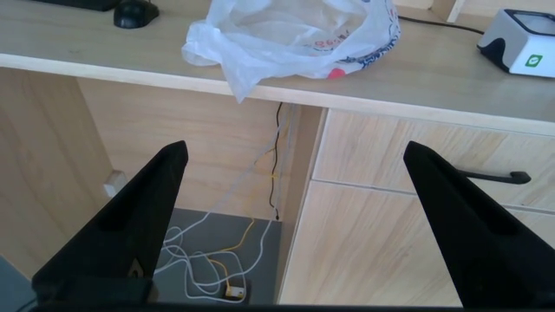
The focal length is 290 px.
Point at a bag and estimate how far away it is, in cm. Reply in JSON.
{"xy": [272, 52], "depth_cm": 33.1}
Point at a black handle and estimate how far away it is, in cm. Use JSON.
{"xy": [519, 178], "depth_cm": 40.6}
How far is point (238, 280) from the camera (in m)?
1.133
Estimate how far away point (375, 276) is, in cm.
64.1
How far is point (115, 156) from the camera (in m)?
1.149
